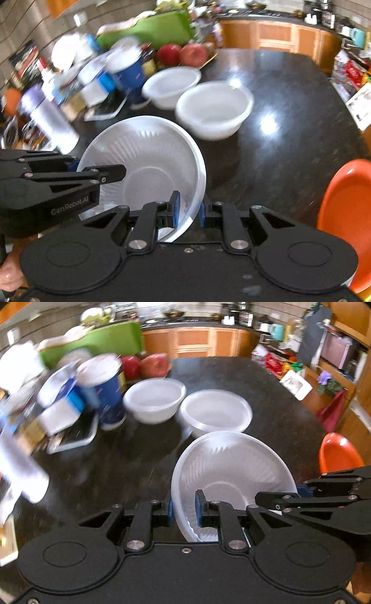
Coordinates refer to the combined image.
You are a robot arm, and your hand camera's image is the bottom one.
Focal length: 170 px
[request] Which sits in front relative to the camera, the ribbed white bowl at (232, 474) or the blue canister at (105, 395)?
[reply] the ribbed white bowl
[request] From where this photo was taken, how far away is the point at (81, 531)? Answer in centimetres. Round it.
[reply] 6 cm
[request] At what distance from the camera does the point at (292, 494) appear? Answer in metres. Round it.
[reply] 0.13 m
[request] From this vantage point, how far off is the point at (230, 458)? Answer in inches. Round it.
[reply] 7 in
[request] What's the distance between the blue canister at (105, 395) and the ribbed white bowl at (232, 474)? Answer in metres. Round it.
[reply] 0.26 m
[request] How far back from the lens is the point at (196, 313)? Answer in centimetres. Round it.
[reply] 221 cm
